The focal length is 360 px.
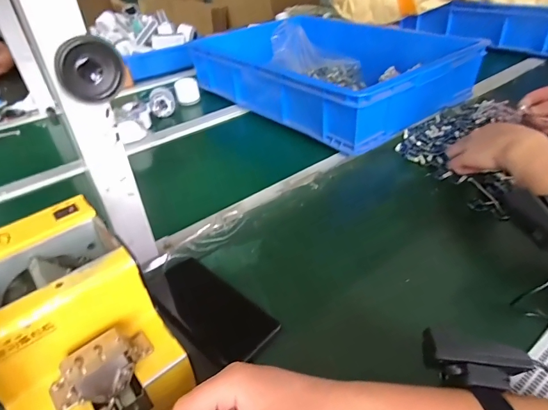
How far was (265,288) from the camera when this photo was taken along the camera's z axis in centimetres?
43.4

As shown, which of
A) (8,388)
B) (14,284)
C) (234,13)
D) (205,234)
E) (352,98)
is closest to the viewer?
(8,388)

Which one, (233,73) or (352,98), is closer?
(352,98)

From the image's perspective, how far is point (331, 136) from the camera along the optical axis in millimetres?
676

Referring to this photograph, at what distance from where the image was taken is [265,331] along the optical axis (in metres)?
0.405

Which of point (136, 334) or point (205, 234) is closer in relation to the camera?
point (136, 334)

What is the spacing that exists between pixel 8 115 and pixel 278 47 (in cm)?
70.5

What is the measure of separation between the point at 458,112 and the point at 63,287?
78.5 cm

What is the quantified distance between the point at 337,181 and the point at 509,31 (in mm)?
844

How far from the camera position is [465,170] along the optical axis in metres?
0.563

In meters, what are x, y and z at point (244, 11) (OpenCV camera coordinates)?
(-0.202, -1.306, 2.451)

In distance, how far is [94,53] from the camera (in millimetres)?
306

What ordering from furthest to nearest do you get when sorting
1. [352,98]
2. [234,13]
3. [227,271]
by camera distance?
[234,13], [352,98], [227,271]

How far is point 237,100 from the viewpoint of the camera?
34.74 inches

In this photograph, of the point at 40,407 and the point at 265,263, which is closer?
the point at 40,407

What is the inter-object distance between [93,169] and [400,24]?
1285 millimetres

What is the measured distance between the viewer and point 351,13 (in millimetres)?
1190

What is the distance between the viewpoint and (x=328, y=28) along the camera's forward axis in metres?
1.163

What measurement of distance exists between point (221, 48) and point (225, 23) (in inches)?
73.70

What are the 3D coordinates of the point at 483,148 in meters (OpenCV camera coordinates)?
(0.290, -0.078, 0.508)

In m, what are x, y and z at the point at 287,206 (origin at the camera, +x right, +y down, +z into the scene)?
(0.021, 0.003, 0.551)

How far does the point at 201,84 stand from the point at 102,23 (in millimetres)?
479

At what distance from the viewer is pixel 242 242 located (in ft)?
1.640
